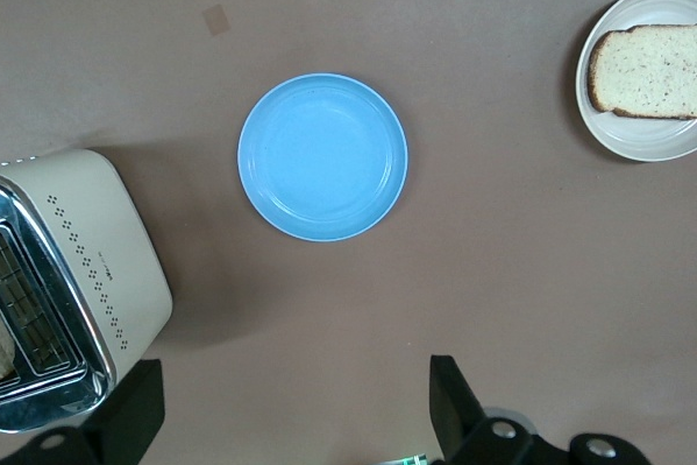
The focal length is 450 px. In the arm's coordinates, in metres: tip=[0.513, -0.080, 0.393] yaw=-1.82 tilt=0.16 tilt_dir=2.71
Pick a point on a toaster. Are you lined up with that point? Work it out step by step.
Toaster: pixel (51, 246)
Spot straight below the gripper: (328, 169)
Error right in the image ~ -0.240 m
Error up in the image ~ -0.033 m
Image right, in the arm's axes = (cos(yaw), sin(yaw)) = (cos(-1.82), sin(-1.82)) = (-0.247, -0.969)
Image up, in the arm's axes = (-sin(yaw), cos(yaw)) = (0.969, -0.247)
Move = error right * image right + error up * image up = -0.240 * (-0.247, -0.969) + (-0.033) * (0.969, -0.247) = (0.027, 0.241) m
Target = tip + move = (0.513, -0.080) + (0.027, 0.241) = (0.540, 0.161) m
Length of the move = sqrt(0.027**2 + 0.241**2) = 0.243 m
Lined up (within 0.02 m)? 0.243 >= 0.02, so no
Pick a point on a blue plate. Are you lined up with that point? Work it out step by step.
Blue plate: pixel (322, 145)
Spot straight below the gripper: (328, 169)
Error right in the image ~ -0.007 m
Error up in the image ~ 0.030 m
Image right, in the arm's axes = (cos(yaw), sin(yaw)) = (cos(-1.82), sin(-1.82)) = (-0.247, -0.969)
Image up, in the arm's axes = (-sin(yaw), cos(yaw)) = (0.969, -0.247)
Move = error right * image right + error up * image up = -0.007 * (-0.247, -0.969) + 0.030 * (0.969, -0.247) = (0.031, -0.001) m
Target = tip + move = (0.513, -0.080) + (0.031, -0.001) = (0.544, -0.081) m
Length of the move = sqrt(0.031**2 + (-0.001)**2) = 0.031 m
Lined up (within 0.02 m)? 0.031 >= 0.02, so no
